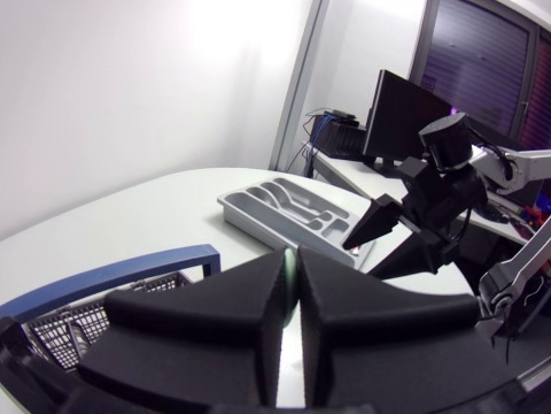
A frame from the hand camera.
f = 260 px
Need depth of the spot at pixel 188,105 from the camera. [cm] That's 77.4 cm.
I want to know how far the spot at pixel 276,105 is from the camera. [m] That's 1.282 m.
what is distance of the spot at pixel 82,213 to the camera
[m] Looks like 0.504 m.
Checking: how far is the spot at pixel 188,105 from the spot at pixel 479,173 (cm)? I'd say 80.8 cm.
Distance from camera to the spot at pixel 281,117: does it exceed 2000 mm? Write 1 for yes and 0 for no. 0
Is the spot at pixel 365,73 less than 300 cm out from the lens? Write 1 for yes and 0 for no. 1
